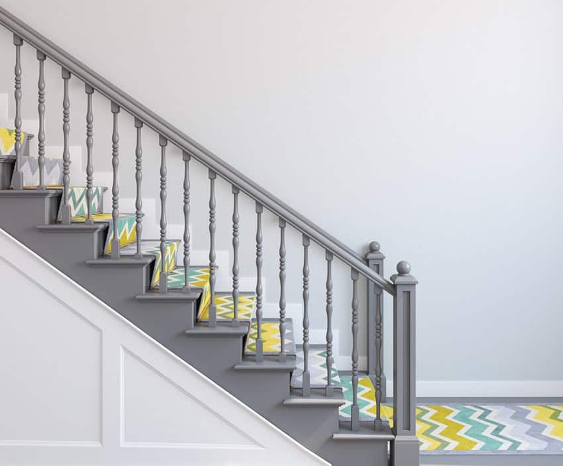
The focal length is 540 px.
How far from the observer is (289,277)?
3.53 metres

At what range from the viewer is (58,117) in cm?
353

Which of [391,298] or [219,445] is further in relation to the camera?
[391,298]

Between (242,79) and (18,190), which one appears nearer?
(18,190)

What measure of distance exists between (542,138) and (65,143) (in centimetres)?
282

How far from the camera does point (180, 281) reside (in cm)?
287

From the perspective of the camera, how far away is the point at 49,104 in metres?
3.52

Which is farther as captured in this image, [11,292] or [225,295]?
[225,295]

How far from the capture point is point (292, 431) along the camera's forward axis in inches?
100

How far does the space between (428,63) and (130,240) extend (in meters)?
2.12

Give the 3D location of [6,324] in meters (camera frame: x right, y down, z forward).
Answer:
(-1.30, 0.43, 2.57)

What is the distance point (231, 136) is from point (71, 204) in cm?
110

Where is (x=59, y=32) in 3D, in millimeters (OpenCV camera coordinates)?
(-1408, -1274, 3461)

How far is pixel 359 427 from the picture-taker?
256 centimetres

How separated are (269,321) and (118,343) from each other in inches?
43.8

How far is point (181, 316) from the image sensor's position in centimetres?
255

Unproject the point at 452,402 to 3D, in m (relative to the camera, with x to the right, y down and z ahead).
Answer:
(1.08, 1.07, 3.45)

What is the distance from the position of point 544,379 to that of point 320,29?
2.66 m

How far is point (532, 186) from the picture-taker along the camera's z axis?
347cm

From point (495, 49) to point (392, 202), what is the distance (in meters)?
1.15

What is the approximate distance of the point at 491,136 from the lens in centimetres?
345
